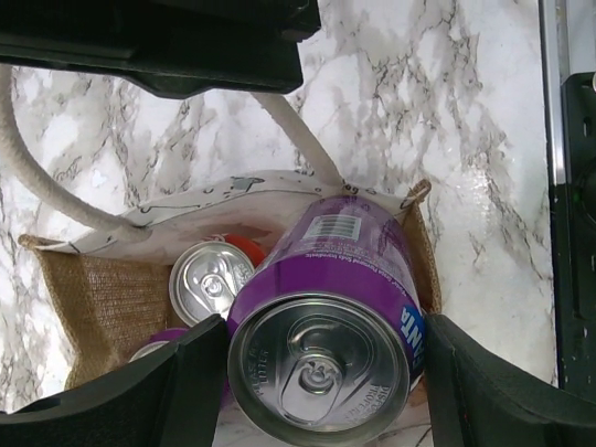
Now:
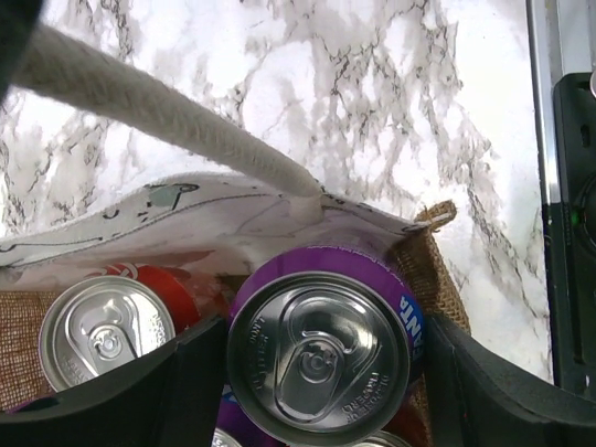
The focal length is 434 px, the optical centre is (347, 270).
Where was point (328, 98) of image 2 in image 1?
[370, 101]
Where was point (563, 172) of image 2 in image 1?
[567, 158]
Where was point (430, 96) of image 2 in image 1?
[455, 97]
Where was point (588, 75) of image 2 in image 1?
[592, 74]
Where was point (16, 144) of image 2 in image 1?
[132, 144]
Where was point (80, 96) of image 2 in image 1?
moved
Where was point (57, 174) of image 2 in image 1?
[163, 167]
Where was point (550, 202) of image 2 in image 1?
[556, 183]
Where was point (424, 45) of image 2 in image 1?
[450, 54]
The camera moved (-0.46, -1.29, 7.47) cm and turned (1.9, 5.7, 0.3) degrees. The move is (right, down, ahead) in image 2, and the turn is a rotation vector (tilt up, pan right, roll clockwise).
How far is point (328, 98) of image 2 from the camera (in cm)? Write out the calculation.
In image 1: (370, 101)
Lens distortion: small
Without the rotation = (370, 101) rotated by (-1.9, -5.7, -0.3) degrees = (326, 117)
Shift in y = 117 - 98 = 19 px
Pixels from centre = 117 - 270 = -153 px
Depth = (focal length * move down - pixels from centre * move ahead) / shift = (434 * (-1.29) - (-153) * 7.47) / 19 = (-559.86 - (-1142.91)) / 19 = 583.05 / 19 = 30.7 cm
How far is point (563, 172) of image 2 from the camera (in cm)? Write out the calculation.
In image 1: (567, 158)
Lens distortion: small
Without the rotation = (567, 158) rotated by (-1.9, -5.7, -0.3) degrees = (513, 177)
Shift in x = 513 - 563 = -50 px
Pixels from centre = 513 - 347 = 166 px
Depth = (focal length * move right - pixels from centre * move ahead) / shift = (434 * (-0.46) - 166 * 7.47) / (-50) = (-199.64 - 1240.02) / (-50) = -1439.66 / (-50) = 28.8 cm
